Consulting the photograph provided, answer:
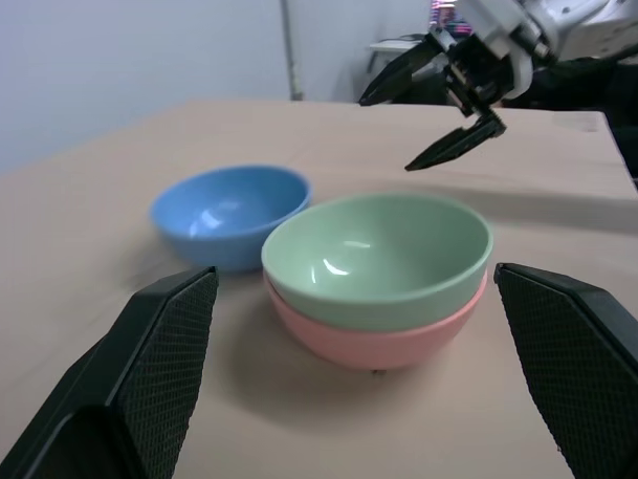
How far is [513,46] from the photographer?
29.0 cm

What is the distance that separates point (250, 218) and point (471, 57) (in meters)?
0.240

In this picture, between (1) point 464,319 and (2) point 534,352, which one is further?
(1) point 464,319

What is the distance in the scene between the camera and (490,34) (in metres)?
0.283

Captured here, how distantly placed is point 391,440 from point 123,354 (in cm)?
17.9

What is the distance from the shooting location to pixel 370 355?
221 mm

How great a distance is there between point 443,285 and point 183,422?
153 mm

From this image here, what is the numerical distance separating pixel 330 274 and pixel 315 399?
99mm

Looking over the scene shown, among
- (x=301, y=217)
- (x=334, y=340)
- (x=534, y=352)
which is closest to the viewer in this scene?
(x=534, y=352)

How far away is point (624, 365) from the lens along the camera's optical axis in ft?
0.201

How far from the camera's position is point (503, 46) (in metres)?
0.292

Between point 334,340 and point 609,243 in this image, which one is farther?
point 609,243

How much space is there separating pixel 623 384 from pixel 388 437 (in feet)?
0.545

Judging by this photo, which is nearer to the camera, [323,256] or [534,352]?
[534,352]

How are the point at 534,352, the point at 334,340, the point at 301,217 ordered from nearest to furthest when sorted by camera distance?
the point at 534,352, the point at 334,340, the point at 301,217

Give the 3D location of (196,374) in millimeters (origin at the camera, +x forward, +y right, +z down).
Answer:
(85, -25, 28)

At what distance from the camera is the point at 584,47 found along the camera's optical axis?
323 millimetres

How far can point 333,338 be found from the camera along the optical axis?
219 mm

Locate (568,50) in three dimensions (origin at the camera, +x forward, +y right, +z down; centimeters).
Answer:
(32.0, 19.5, -14.8)

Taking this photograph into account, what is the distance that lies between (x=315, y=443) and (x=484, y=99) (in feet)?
0.916

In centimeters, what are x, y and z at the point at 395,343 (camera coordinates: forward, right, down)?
(21.2, 3.9, 5.4)

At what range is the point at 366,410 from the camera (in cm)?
22.1

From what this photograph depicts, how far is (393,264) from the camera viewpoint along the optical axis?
0.306m
